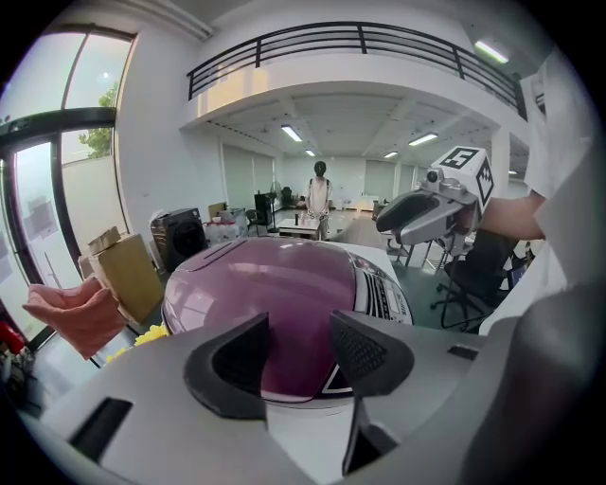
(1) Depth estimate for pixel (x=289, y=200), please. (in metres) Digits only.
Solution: 6.7
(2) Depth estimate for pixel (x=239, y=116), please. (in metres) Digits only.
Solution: 2.4
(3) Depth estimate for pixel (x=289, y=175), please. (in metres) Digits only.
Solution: 6.3
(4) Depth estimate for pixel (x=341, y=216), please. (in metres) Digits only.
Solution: 5.6
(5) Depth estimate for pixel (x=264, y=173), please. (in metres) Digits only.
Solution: 5.3
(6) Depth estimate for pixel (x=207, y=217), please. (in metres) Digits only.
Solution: 3.0
